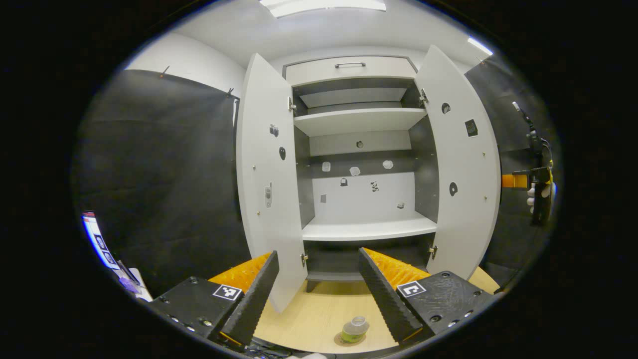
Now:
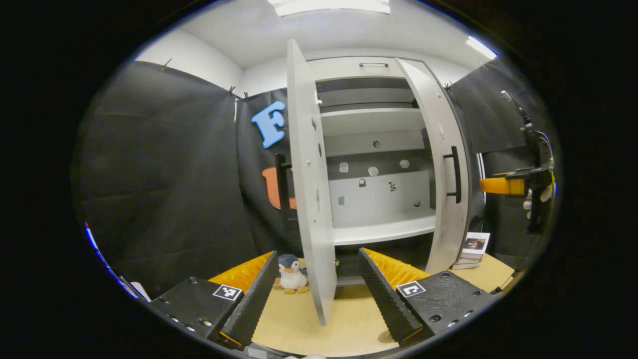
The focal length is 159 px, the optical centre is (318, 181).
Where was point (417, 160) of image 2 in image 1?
[402, 161]
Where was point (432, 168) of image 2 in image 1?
[420, 170]
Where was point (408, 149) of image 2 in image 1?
[393, 149]
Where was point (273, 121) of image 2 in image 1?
hidden
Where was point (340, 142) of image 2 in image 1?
[324, 142]
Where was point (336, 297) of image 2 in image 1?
[310, 290]
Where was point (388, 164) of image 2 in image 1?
[373, 164]
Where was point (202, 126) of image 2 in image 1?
[201, 127]
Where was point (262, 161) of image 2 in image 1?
hidden
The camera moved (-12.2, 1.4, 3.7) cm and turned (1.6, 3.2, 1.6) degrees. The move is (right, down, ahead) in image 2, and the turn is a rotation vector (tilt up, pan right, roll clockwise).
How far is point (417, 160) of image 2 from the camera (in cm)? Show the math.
In image 1: (402, 161)
Lens distortion: too large to triangulate
Estimated depth ≈ 66.8 cm
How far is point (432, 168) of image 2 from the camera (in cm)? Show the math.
In image 1: (420, 170)
Lens distortion: too large to triangulate
Estimated depth ≈ 60.5 cm
